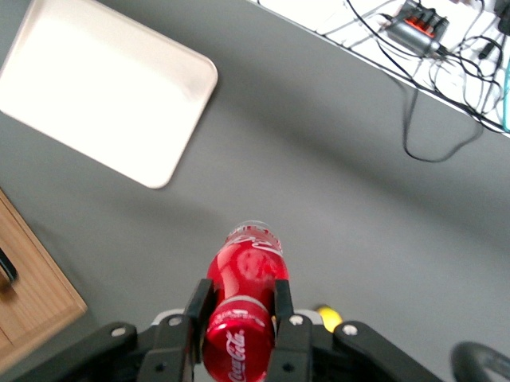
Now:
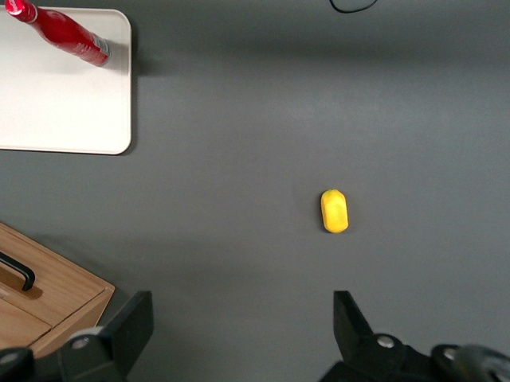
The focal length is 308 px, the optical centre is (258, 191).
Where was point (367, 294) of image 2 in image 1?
out of view
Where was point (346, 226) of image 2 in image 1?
hidden
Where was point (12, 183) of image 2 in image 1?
[35, 165]
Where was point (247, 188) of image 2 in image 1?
hidden
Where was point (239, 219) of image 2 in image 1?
hidden
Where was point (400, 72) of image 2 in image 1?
[437, 232]
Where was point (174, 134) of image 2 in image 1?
[210, 192]
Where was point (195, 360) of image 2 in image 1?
out of view
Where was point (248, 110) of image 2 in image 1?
[288, 203]
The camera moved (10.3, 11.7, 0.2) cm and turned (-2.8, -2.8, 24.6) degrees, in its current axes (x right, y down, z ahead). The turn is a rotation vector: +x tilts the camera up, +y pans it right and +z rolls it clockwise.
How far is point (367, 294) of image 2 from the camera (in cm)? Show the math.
Same point in image 1: out of view, so can't triangulate
Estimated depth ≈ 61.2 cm
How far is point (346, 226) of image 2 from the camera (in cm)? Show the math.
Same point in image 1: hidden, so can't triangulate
Estimated depth ≈ 55.8 cm
